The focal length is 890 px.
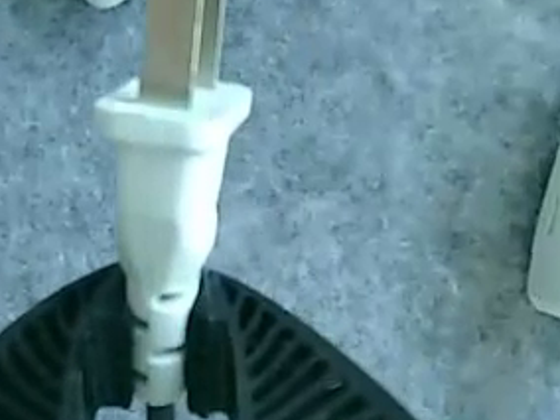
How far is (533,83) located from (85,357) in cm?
11.8

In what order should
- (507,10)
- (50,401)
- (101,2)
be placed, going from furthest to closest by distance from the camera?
(507,10), (101,2), (50,401)

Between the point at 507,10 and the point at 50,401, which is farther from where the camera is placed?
the point at 507,10

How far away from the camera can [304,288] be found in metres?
0.176

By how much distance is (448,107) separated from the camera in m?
0.183

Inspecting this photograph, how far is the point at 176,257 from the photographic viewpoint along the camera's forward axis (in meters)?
0.117

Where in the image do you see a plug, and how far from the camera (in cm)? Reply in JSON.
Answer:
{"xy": [170, 156], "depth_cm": 11.0}

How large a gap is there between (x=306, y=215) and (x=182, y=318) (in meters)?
0.060

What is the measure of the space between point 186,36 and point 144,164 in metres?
0.017

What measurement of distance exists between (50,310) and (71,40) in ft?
0.247

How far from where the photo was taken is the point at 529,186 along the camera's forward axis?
185mm

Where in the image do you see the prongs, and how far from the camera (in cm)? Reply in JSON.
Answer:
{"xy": [184, 28], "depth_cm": 10.5}

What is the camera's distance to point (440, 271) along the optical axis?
0.181 meters

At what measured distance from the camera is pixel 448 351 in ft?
0.592

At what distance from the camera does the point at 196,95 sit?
112 mm

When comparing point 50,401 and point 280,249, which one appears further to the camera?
point 280,249

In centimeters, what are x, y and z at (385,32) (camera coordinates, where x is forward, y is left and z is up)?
(18.1, -2.2, 3.6)

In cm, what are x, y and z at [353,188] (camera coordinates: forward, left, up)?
(17.8, -1.5, 0.4)

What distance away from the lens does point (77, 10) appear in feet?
0.562
